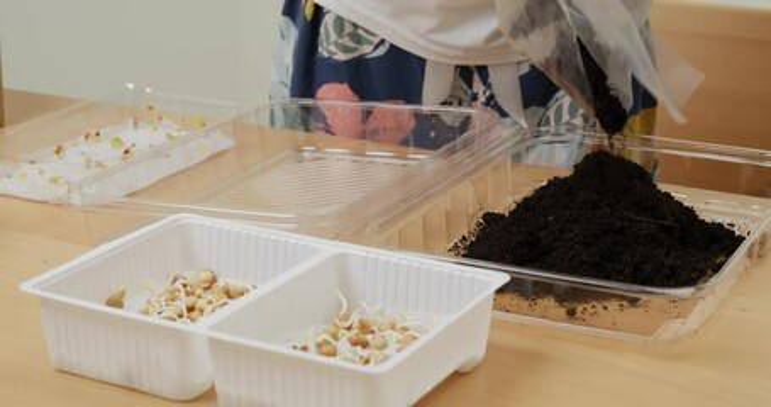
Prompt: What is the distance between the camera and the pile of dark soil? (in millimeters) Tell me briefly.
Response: About 968 mm.

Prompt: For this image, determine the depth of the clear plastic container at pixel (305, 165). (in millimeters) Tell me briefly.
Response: Depth: 1144 mm.

